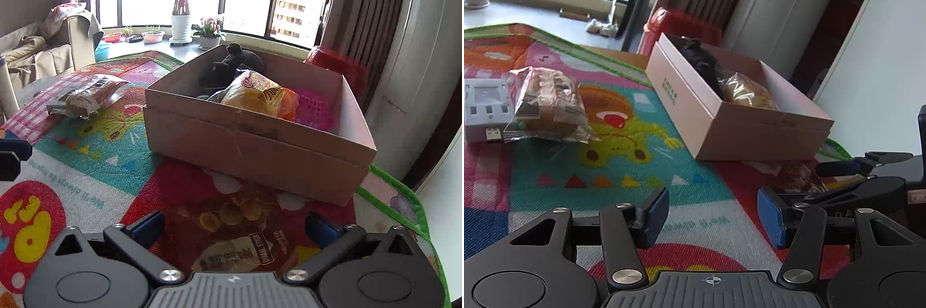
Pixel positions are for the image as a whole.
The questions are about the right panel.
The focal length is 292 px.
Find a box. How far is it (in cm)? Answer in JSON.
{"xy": [750, 122], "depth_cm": 29.1}
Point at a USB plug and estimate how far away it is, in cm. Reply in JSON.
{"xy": [493, 134], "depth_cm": 17.4}
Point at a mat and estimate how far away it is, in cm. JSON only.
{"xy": [530, 169], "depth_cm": 18.4}
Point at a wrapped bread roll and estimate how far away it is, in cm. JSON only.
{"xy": [551, 107], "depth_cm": 20.3}
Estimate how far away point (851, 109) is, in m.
0.87
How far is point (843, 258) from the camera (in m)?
0.24
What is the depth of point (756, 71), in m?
0.50
